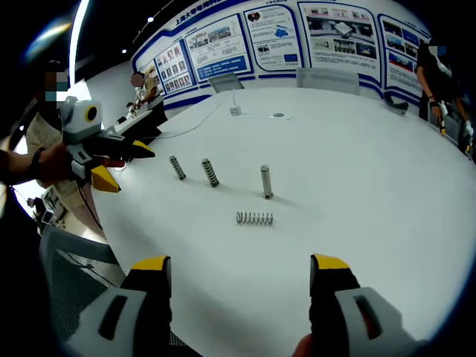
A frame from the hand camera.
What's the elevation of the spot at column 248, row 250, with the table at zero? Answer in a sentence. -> It's 0mm up.
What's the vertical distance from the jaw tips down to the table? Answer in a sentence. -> I'd estimate 60mm.
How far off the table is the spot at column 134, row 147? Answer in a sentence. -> It's 125mm up.
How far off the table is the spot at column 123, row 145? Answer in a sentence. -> Its height is 138mm.
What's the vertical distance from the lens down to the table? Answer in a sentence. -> The camera is at 189mm.
